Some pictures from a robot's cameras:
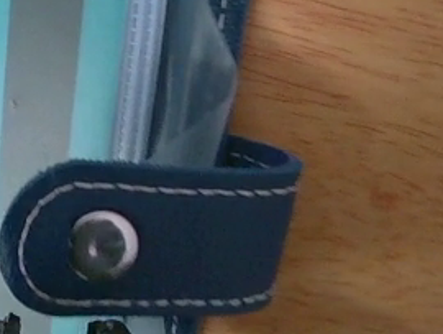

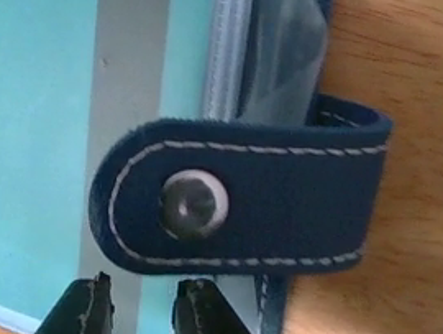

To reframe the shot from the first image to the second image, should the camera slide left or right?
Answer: left
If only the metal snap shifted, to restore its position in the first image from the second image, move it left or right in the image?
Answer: left
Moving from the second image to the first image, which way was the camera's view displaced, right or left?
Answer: right
